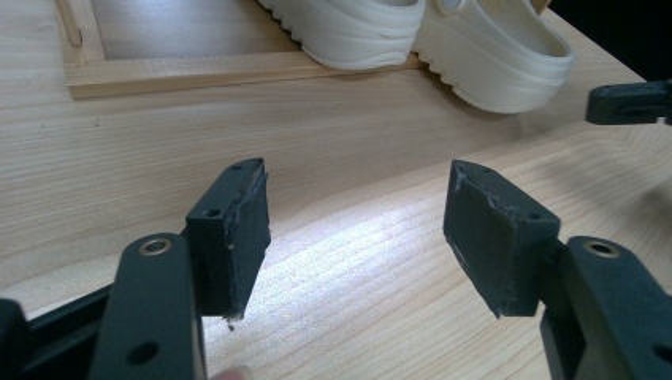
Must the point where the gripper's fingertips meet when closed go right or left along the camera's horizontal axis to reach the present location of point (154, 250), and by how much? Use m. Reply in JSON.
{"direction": "left", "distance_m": 0.043}

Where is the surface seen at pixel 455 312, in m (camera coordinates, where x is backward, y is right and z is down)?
(-0.176, 0.061, 0.063)

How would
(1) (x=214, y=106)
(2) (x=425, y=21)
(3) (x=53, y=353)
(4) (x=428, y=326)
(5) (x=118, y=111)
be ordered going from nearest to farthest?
(3) (x=53, y=353) → (4) (x=428, y=326) → (5) (x=118, y=111) → (1) (x=214, y=106) → (2) (x=425, y=21)

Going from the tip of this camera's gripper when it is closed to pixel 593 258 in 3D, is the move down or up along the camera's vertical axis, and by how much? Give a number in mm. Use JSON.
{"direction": "down", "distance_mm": 18}

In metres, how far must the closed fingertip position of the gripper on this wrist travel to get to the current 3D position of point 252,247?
0.04

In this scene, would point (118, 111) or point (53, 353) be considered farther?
point (118, 111)

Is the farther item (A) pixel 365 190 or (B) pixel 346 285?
(A) pixel 365 190

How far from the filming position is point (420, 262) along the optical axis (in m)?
0.19

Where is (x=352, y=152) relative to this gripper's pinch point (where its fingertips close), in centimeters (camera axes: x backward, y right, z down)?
(-11.6, 0.6, -2.0)

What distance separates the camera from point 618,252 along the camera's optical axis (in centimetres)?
6.8

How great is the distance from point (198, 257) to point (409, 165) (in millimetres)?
177

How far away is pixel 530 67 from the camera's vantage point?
0.24 m

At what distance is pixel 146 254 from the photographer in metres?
0.07

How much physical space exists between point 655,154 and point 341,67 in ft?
1.10

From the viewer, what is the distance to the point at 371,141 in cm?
23.5

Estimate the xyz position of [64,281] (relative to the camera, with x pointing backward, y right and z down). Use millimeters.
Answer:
(-136, -108, 36)

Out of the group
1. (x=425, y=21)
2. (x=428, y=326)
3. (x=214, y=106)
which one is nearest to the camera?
(x=428, y=326)

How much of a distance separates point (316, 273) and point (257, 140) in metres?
0.09

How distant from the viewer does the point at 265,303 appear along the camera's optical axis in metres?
0.15

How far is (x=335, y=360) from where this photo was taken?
0.15 metres

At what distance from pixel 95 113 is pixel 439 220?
0.673 feet

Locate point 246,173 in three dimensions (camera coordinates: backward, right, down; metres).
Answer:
(-0.097, -0.025, -0.005)

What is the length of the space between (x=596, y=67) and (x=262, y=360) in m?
0.53

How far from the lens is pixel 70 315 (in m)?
0.06

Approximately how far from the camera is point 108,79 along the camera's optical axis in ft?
0.63

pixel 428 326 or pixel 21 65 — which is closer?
pixel 428 326

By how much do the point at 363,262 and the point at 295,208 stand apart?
0.05m
